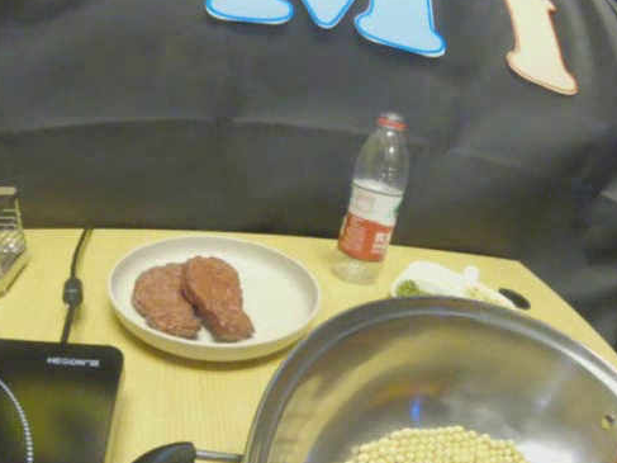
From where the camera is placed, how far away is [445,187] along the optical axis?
0.651 m

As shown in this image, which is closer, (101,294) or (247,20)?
(101,294)

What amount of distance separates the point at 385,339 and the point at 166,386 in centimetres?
17.7

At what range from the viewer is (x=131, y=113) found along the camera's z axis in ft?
1.563

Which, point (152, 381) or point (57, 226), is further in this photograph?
point (57, 226)

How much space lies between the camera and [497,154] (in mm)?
655

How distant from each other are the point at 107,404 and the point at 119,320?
0.168 m

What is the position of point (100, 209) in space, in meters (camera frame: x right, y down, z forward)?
(-0.286, -0.044, 0.516)

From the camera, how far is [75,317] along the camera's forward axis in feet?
1.085

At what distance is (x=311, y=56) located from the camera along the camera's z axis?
51.6 cm

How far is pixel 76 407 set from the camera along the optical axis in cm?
17.6

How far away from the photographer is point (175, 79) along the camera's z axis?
476 millimetres

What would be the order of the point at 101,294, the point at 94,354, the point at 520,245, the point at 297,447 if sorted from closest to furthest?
the point at 297,447, the point at 94,354, the point at 101,294, the point at 520,245

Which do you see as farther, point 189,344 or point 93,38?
point 93,38

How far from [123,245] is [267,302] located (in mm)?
221

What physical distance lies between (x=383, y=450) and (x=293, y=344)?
0.174 meters

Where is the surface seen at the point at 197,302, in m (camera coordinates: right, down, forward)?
(-0.102, 0.074, 0.358)

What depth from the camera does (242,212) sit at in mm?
583

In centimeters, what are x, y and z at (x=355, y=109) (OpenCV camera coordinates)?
(7.7, -19.9, 56.4)

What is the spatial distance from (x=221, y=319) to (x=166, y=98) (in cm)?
33.9

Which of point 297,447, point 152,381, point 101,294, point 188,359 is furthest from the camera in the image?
point 101,294

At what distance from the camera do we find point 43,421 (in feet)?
0.514

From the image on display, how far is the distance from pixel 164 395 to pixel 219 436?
6.0 centimetres
